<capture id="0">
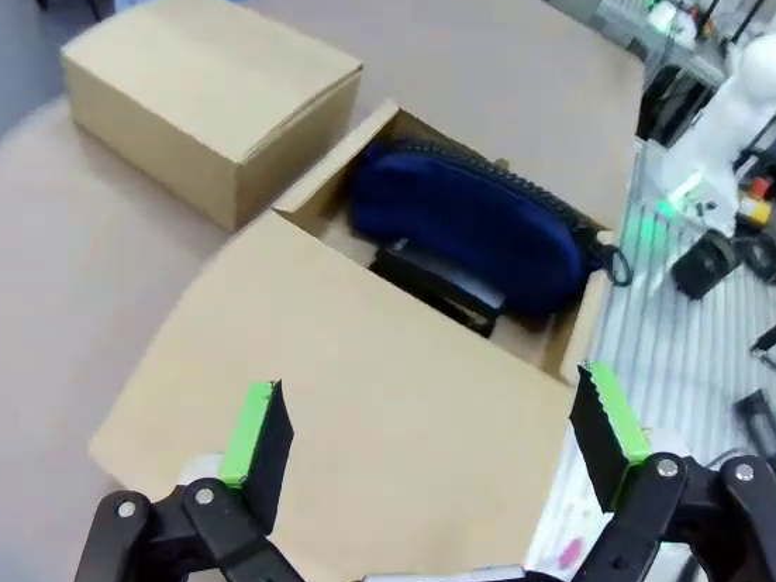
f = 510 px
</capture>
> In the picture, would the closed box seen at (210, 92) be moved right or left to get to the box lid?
Right
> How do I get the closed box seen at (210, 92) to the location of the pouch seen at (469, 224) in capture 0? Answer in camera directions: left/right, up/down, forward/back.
0.213 m to the right, 0.111 m down, 0.017 m forward
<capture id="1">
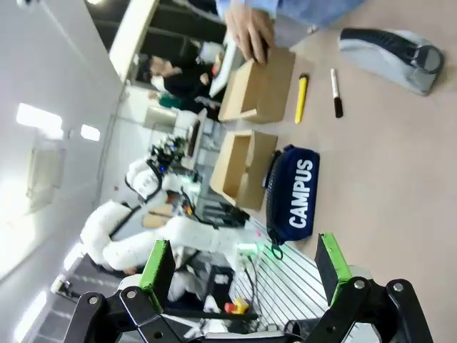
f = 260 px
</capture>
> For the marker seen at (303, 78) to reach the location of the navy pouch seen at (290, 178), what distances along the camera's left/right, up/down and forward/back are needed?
0.074 m to the left, 0.278 m down, 0.113 m back
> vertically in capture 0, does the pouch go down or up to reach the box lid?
Down
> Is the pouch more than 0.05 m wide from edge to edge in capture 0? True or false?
True
